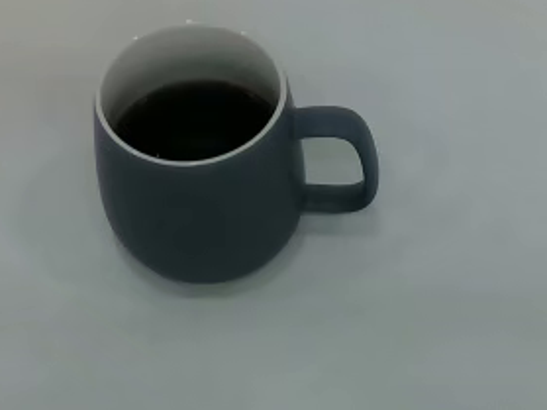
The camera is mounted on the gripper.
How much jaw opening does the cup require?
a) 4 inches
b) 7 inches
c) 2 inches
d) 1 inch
a) 4 inches
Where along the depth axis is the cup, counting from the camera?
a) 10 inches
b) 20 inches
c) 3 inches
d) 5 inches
b) 20 inches
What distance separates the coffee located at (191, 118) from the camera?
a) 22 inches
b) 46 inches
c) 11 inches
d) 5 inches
a) 22 inches
